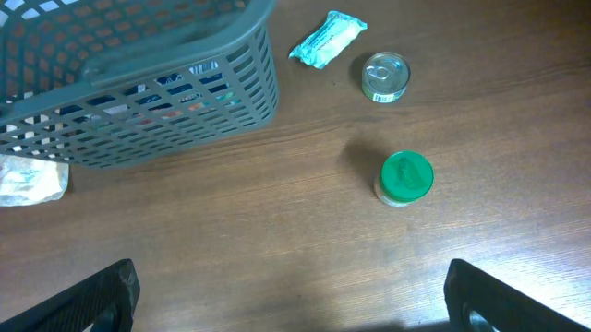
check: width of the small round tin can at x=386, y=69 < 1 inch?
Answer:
No.
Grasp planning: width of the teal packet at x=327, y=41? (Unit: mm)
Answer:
54 millimetres.
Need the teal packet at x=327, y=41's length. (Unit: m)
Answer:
0.114 metres.
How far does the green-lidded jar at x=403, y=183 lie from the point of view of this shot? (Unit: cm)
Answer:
38.4 centimetres.
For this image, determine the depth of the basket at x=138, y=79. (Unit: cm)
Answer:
24.7 centimetres.
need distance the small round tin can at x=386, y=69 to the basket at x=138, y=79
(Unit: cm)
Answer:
37.1 centimetres.
